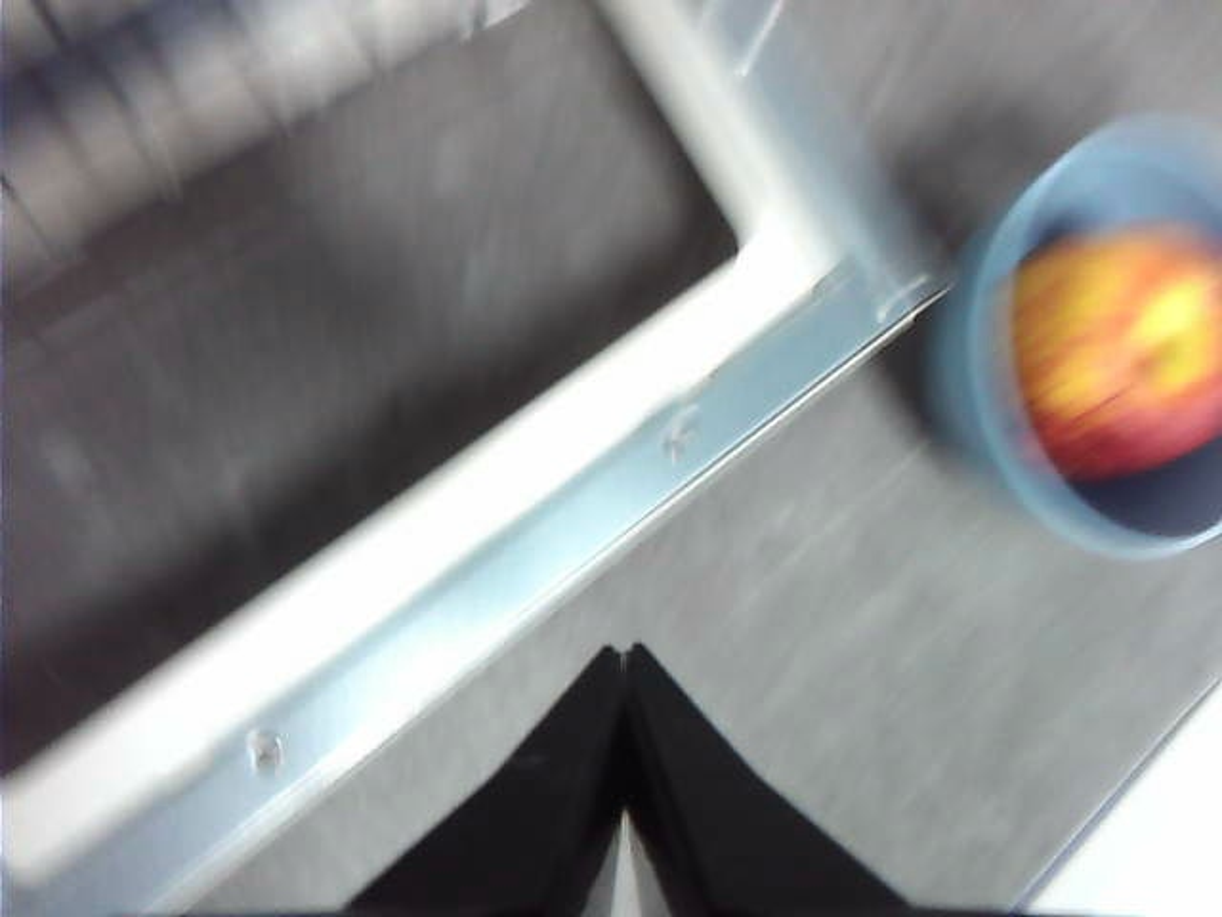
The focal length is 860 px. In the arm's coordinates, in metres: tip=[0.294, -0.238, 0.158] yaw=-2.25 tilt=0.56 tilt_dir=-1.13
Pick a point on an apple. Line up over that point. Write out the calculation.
Apple: pixel (1117, 352)
Going straight down, the gripper lands at: (530, 634)
Offset right in the picture ≈ 0.159 m
Offset up in the picture ≈ 0.074 m
Picture right, in the arm's axes = (cos(yaw), sin(yaw)) = (cos(-2.25), sin(-2.25)) = (-0.628, -0.778)
Picture up, in the arm's axes = (-sin(yaw), cos(yaw)) = (0.778, -0.628)
Move = offset right · picture right + offset up · picture up = 0.159 · (-0.628, -0.778) + 0.074 · (0.778, -0.628) = (-0.042, -0.170) m
New position = tip + move = (0.294, -0.238) + (-0.042, -0.170) = (0.252, -0.408) m
Distance to move = √((-0.042)² + (-0.170)²) = 0.175 m
Lined up before the move (within 0.02 m)? 0.175 ≥ 0.02, so no
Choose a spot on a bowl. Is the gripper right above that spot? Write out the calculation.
Bowl: pixel (984, 409)
Going straight down, the gripper lands at: (530, 634)
Offset right in the picture ≈ 0.127 m
Offset up in the picture ≈ 0.060 m
Picture right, in the arm's axes = (cos(yaw), sin(yaw)) = (cos(-2.25), sin(-2.25)) = (-0.628, -0.778)
Picture up, in the arm's axes = (-sin(yaw), cos(yaw)) = (0.778, -0.628)
Move = offset right · picture right + offset up · picture up = 0.127 · (-0.628, -0.778) + 0.060 · (0.778, -0.628) = (-0.033, -0.136) m
New position = tip + move = (0.294, -0.238) + (-0.033, -0.136) = (0.261, -0.374) m
Distance to move = √((-0.033)² + (-0.136)²) = 0.140 m
Lined up (within 0.02 m)? 0.140 ≥ 0.02, so no
